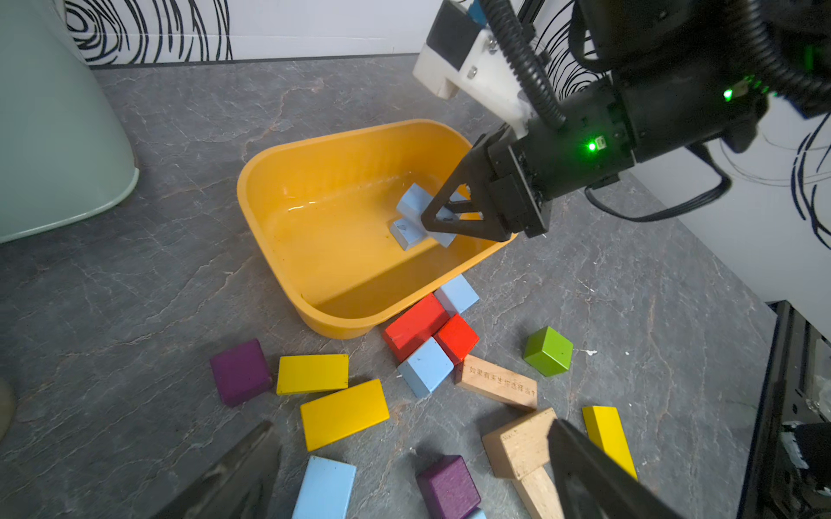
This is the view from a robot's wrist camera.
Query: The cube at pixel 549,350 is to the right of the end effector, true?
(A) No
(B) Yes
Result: B
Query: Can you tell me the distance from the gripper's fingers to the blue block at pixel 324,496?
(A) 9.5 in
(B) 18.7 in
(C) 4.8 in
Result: C
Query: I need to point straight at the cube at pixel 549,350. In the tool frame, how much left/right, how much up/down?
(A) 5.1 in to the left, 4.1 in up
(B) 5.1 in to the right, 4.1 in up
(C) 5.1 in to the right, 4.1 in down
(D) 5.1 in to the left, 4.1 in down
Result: C
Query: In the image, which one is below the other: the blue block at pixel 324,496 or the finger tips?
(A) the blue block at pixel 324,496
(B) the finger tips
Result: A
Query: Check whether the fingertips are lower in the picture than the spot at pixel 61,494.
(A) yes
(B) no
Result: B
